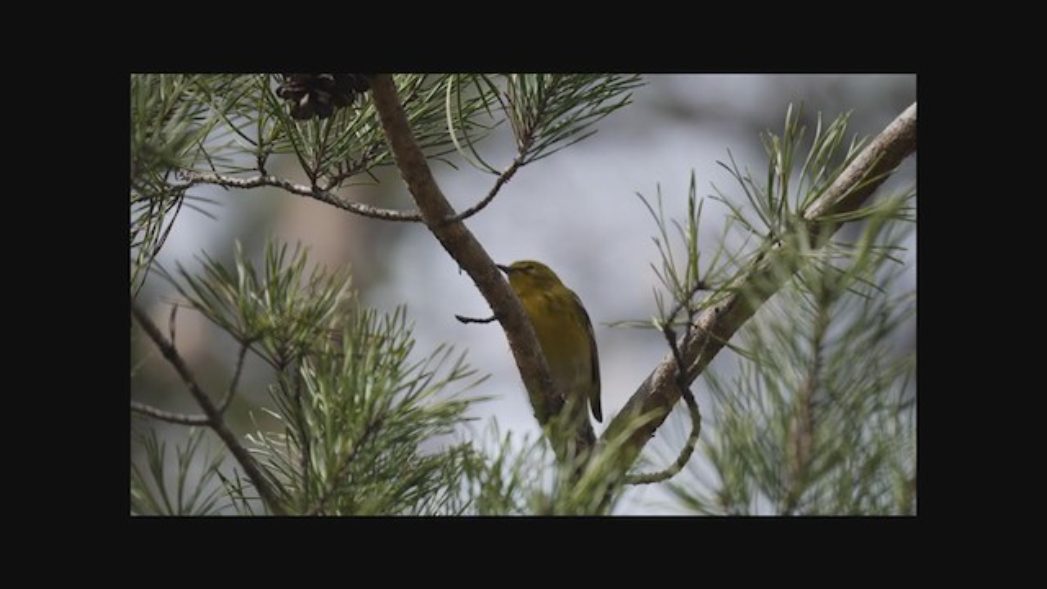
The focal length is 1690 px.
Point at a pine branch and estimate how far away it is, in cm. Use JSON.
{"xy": [467, 252], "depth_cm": 107.9}
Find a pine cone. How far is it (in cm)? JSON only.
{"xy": [321, 92], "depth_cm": 102.1}
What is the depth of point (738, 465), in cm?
81.6
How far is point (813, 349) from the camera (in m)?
0.80
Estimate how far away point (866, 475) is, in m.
0.80
